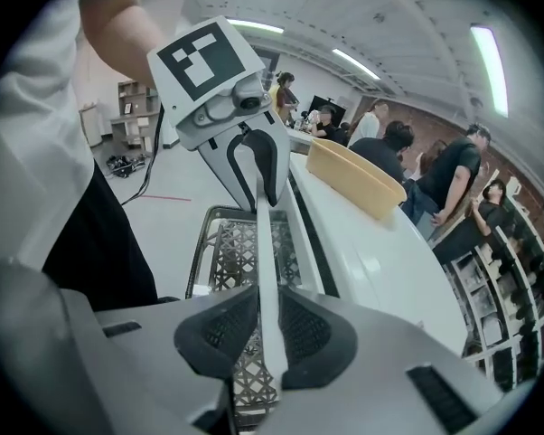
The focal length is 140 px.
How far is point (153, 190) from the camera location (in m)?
1.373

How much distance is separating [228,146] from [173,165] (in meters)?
2.372

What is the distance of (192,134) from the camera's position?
4.72 inches

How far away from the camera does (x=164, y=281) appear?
0.826 metres

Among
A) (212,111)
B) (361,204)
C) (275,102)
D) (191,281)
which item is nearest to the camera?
(212,111)

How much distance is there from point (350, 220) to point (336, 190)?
0.200ft

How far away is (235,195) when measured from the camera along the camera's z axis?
0.157 m

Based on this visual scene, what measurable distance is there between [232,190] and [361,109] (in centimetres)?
598.1

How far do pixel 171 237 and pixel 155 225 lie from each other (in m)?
0.238

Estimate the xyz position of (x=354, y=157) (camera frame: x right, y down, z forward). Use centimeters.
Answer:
(15.9, -11.6, 22.7)

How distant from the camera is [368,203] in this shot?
0.543 ft

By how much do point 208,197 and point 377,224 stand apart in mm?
1675

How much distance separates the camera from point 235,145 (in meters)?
0.147

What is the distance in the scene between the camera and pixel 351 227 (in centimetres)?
14.6

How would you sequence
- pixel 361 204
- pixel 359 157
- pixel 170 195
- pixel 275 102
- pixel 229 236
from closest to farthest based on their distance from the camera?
pixel 361 204 → pixel 359 157 → pixel 229 236 → pixel 170 195 → pixel 275 102

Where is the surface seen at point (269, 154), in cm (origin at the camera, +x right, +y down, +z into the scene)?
(-0.3, -8.5, 17.4)

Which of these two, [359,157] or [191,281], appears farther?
[191,281]

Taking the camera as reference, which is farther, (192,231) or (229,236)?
(192,231)

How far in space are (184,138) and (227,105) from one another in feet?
0.185

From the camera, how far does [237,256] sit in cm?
40.0

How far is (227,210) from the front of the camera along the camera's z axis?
0.497 metres

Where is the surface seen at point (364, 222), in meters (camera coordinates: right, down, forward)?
(0.118, 0.006, 0.154)

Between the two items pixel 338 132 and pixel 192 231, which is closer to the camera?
pixel 192 231
